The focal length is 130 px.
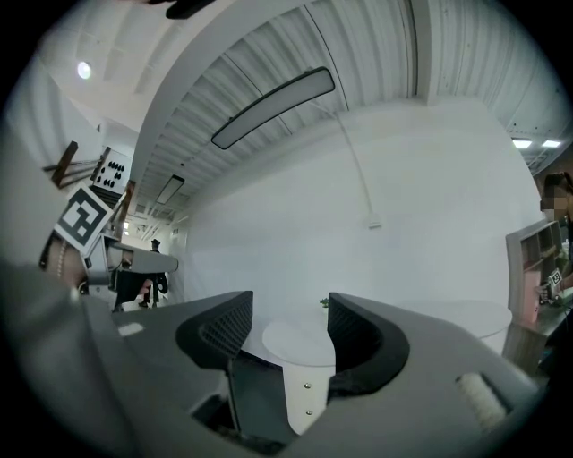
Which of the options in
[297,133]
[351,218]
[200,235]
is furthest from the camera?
[200,235]

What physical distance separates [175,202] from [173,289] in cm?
189.8

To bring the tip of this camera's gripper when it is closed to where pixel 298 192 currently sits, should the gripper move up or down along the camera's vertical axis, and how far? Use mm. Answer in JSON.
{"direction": "up", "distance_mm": 364}

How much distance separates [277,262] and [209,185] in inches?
76.12

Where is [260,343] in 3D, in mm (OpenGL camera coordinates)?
(-279, -1115, -1035)

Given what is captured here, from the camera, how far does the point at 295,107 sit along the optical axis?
107.1 cm

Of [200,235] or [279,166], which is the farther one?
[200,235]

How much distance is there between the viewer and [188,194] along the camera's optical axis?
7.973 feet

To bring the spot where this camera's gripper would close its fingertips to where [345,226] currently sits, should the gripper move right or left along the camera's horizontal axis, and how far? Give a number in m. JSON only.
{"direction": "right", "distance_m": 0.405}

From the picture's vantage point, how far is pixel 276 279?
1096mm

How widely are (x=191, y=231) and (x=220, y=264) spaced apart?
1.16m

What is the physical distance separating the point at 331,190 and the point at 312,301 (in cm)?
86.4

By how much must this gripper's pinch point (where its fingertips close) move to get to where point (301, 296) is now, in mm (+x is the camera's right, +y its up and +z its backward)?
(99, -476, -855)

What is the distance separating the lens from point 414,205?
702 millimetres

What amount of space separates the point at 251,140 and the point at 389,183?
1.54m

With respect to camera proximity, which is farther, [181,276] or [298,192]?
[181,276]

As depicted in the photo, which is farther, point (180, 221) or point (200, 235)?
point (180, 221)

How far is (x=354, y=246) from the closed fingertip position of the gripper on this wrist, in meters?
0.88

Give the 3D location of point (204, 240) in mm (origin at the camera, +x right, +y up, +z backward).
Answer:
(-1245, -183, -1780)

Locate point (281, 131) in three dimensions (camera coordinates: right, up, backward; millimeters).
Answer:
(-89, 1109, -1358)

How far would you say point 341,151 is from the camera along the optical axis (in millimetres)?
1036

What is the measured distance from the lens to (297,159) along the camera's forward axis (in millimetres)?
1251

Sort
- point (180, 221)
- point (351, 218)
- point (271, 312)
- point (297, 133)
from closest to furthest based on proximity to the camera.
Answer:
point (351, 218) < point (271, 312) < point (297, 133) < point (180, 221)

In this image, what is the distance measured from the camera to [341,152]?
3.391ft

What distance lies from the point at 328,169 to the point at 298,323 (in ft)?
4.20

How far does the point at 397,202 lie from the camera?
764 mm

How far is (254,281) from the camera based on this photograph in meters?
1.20
